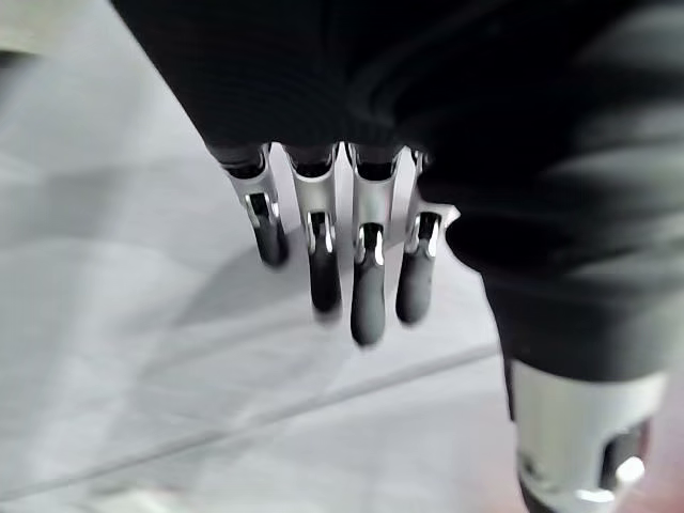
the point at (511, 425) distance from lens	20.7 cm
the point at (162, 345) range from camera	23.6 cm
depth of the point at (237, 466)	28.6 cm
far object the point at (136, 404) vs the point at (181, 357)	the point at (136, 404)
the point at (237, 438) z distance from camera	26.8 cm
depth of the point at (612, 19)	3.9 cm
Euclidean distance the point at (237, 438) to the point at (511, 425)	20.2 cm
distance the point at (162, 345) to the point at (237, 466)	12.9 cm
